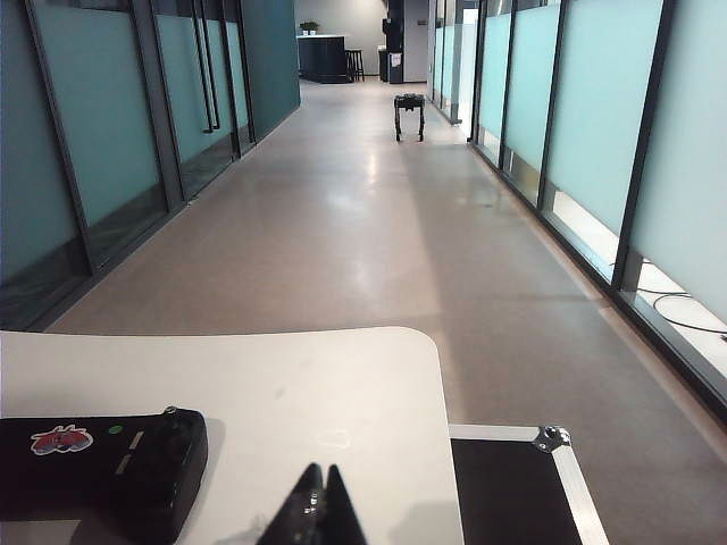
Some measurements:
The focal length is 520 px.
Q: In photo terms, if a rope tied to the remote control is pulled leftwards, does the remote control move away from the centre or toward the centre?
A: away from the centre
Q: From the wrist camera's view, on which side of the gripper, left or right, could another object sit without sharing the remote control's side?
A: right
